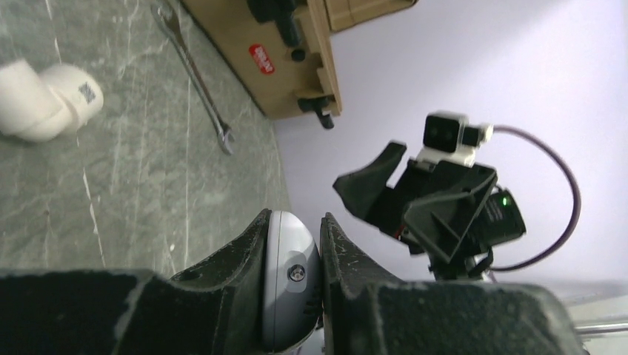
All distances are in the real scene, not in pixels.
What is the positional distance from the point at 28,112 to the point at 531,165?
0.932 metres

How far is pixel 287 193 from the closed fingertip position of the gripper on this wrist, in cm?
67.2

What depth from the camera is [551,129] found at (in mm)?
770

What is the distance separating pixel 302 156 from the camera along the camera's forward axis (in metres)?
0.840

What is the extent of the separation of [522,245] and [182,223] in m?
0.841

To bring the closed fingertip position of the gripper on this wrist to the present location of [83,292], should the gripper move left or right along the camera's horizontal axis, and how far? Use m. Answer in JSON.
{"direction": "left", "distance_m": 0.018}

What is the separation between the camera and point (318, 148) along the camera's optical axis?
32.76 inches

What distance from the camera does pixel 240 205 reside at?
50.9 centimetres

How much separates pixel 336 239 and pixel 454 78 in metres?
0.796

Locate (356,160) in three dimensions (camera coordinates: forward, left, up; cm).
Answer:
(82.1, -11.1, 4.8)

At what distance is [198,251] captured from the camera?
37.0cm

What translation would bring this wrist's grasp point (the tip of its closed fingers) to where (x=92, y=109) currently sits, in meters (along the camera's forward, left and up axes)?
(0.065, 0.143, 0.065)

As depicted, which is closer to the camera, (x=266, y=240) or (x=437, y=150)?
(x=266, y=240)

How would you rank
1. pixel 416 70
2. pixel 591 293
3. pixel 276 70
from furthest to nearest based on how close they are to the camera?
1. pixel 591 293
2. pixel 416 70
3. pixel 276 70

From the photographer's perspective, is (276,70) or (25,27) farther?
(276,70)

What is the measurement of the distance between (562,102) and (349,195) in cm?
74.8

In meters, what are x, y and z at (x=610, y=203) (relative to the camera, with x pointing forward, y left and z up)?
(0.788, -0.742, -0.060)

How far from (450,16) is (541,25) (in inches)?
8.19

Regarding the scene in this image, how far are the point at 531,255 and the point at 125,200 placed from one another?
3.049 ft

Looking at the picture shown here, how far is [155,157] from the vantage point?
324 millimetres

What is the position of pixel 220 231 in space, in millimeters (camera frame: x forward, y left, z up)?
(430, 125, -70)

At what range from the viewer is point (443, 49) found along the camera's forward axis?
0.776 meters

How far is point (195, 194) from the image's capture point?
386 mm

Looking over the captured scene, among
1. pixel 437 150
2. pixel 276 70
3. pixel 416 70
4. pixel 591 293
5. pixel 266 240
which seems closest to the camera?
pixel 266 240

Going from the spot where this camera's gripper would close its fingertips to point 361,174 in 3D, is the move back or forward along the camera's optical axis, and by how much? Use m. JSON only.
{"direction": "forward", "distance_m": 0.167}

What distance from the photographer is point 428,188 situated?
1.085 ft
